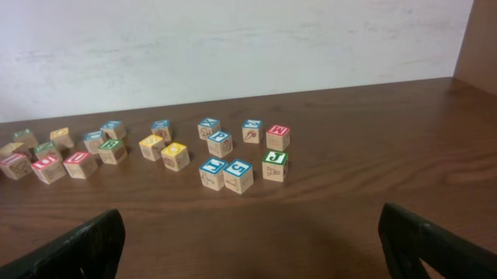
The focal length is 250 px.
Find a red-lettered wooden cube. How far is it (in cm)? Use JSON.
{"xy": [80, 163], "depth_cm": 38.0}
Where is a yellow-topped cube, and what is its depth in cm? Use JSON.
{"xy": [175, 155], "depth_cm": 37.7}
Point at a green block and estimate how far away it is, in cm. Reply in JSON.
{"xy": [275, 157], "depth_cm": 35.1}
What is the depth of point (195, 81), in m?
0.589
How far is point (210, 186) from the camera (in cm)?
35.0
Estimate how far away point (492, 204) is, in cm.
28.9
